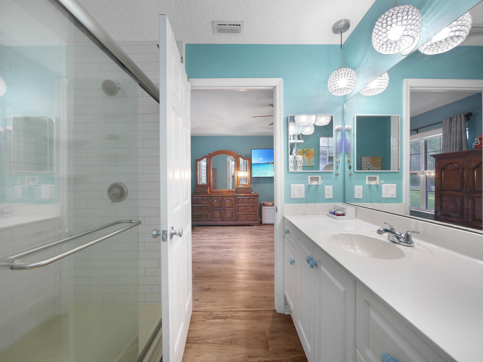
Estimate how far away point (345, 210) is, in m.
1.622
